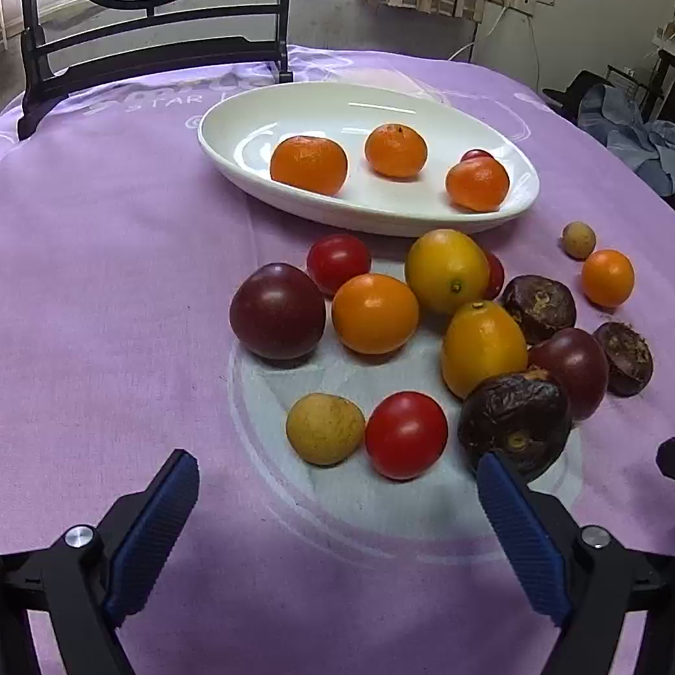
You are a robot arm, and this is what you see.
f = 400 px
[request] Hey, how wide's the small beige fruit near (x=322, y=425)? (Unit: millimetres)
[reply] 27 mm
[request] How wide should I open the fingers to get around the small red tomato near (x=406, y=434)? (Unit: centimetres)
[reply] 3 cm
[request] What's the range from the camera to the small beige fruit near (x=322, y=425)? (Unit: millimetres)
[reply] 130 mm
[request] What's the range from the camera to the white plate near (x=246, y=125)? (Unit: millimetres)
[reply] 285 mm
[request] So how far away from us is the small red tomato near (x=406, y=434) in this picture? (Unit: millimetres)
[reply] 128 mm
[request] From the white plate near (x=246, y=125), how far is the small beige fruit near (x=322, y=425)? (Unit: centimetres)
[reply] 27 cm
